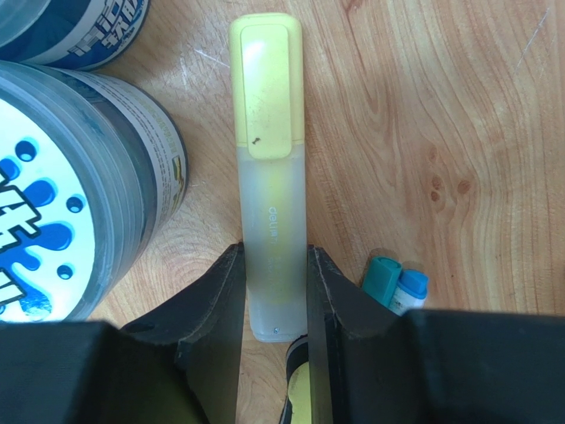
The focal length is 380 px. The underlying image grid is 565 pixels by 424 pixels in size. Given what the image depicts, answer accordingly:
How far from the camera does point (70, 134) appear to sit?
0.233 feet

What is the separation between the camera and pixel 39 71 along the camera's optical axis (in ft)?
0.267

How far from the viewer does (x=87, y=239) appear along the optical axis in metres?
0.075

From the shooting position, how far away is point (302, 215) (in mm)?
137

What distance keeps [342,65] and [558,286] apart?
0.128 meters

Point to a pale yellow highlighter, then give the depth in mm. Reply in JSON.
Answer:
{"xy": [269, 132], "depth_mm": 123}

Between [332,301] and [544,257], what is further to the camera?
[544,257]

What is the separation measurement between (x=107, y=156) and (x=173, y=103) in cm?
6.2

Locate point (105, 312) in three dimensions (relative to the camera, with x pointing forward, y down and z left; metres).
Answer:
(0.158, 0.043, 0.075)

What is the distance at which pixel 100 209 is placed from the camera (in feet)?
0.246

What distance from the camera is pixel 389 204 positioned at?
14.7 centimetres

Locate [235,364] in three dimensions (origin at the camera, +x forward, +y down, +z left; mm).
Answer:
(110, 44, 14)

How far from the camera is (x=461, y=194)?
0.482 ft

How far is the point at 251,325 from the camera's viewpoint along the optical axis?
0.149 metres

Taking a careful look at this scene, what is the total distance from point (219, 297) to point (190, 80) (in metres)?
0.081

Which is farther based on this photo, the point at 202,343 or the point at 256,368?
the point at 256,368

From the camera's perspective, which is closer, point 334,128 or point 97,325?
point 97,325
